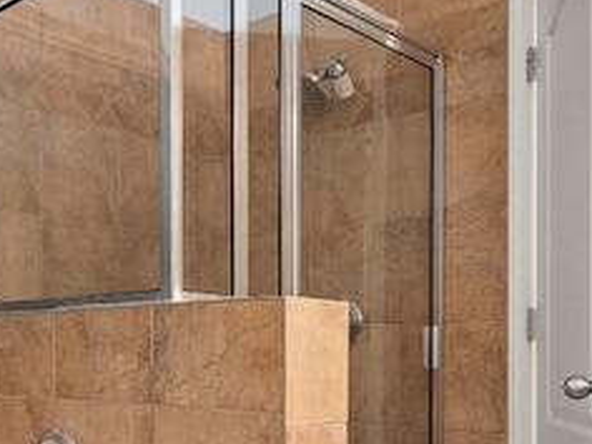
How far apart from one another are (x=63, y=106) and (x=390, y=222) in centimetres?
96

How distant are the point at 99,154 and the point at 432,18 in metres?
1.14

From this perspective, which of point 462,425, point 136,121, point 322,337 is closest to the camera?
point 322,337

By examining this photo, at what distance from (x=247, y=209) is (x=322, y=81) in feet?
1.91

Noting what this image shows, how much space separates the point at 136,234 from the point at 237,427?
20.7 inches

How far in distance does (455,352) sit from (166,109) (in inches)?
46.7

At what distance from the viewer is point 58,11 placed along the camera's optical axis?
206 cm

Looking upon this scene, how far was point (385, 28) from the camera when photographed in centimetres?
250

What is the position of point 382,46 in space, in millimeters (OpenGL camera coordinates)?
(214, 469, -2500)

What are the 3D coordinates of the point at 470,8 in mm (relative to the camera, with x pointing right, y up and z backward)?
(455, 576, -2610)

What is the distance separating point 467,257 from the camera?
2509mm

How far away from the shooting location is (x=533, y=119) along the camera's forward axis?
245cm

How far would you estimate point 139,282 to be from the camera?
1.71m

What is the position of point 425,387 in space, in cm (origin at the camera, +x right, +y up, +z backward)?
(36, -48, -250)

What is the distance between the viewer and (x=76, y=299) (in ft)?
5.98

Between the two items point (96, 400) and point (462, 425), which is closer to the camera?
point (96, 400)

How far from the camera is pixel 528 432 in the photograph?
7.73 feet

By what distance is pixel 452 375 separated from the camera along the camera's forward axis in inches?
98.1

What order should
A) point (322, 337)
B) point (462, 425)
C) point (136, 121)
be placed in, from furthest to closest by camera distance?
point (462, 425) → point (136, 121) → point (322, 337)

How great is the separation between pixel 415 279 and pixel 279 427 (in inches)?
45.9

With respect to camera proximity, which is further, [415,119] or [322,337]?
[415,119]

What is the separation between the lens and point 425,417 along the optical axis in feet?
8.15

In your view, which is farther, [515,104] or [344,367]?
[515,104]
